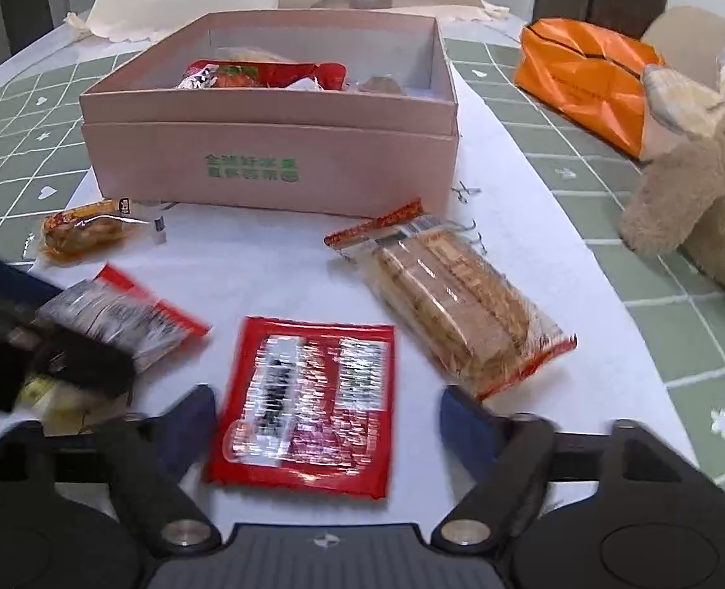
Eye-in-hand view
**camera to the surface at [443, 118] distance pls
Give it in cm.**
20.1 cm.

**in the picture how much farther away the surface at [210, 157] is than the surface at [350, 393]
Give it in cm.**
6.9 cm.

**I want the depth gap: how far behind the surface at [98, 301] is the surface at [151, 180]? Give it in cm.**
8.1 cm.

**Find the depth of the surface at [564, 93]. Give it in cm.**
35.7 cm.

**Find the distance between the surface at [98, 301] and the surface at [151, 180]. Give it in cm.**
10.6 cm.

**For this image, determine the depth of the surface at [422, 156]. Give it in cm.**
21.4 cm.

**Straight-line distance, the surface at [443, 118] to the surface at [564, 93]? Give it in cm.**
22.9 cm.

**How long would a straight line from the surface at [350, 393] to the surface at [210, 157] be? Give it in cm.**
14.3 cm.

